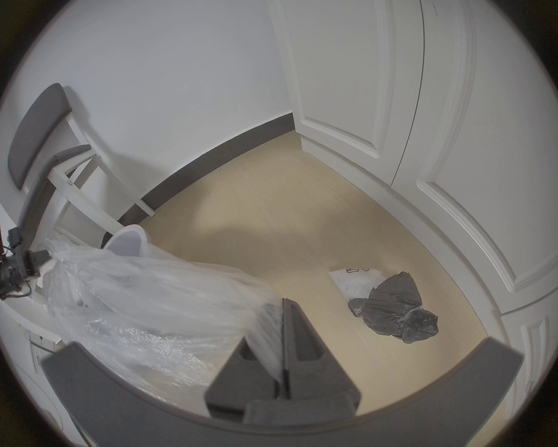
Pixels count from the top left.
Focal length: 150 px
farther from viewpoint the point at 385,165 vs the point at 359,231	the point at 359,231
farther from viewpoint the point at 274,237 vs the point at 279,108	the point at 279,108
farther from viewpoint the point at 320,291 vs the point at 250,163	the point at 250,163
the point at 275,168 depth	22.0 inches
